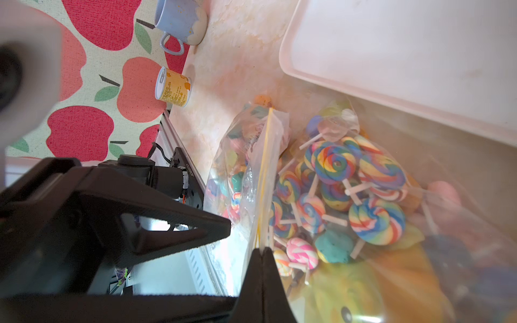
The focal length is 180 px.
Query: For alignment with the ziploc bag at (395, 257), would you move the gripper left or right?
Result: right
Query: How far must the end effector move forward until its tips are level with the white tray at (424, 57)? Give it in centimeters. Say it as you would aloud.
Result: nine centimetres
Query: Which direction and how far sideways to align the fingertips with the white tray? Give it in centimeters. Say it as you would aloud.
Result: twelve centimetres to the right
Query: What's the distance to the ziploc bag at (395, 257) from the camera position? Give it in centimeters. Say it as you would aloud.
Result: ten centimetres
